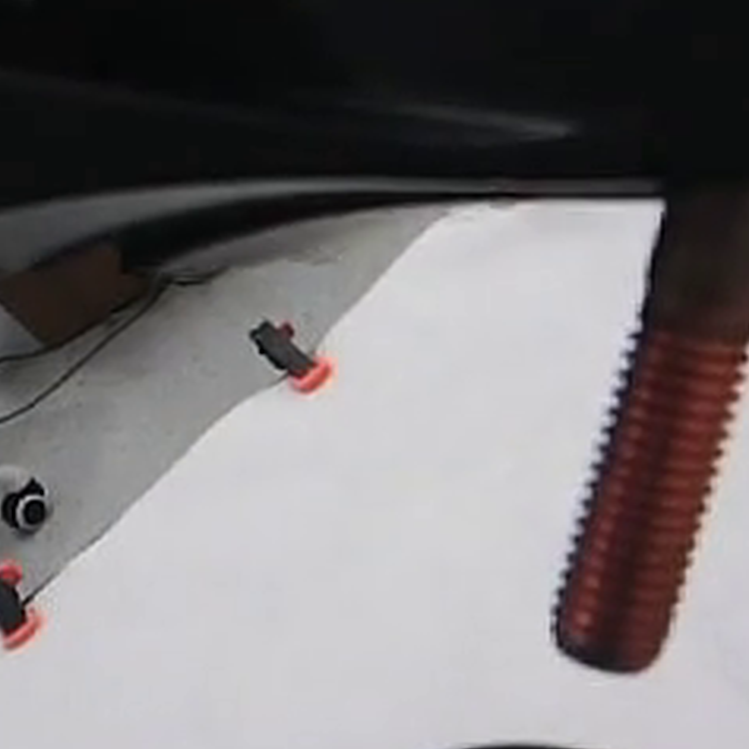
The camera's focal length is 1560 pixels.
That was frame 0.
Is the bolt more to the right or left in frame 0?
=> right
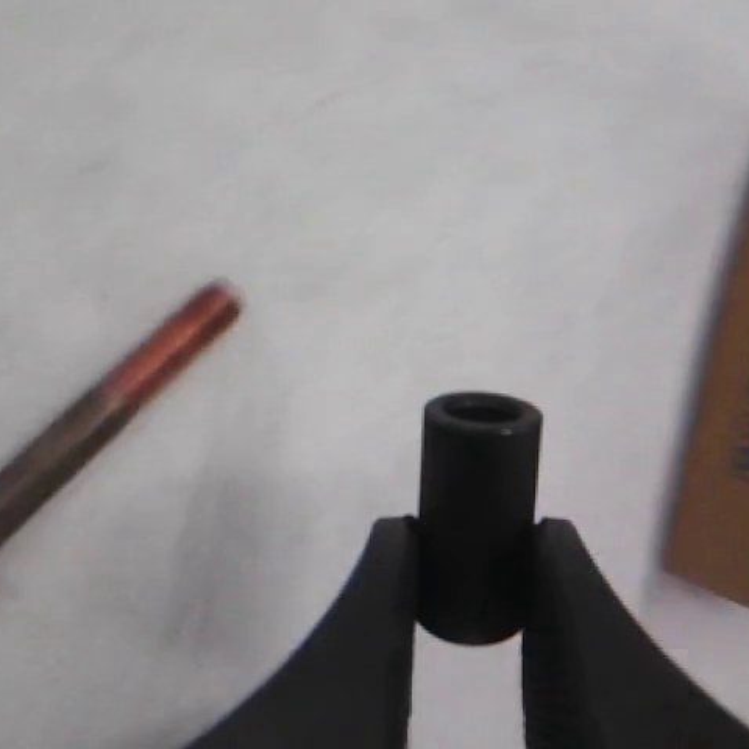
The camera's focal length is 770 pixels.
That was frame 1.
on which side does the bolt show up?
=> left
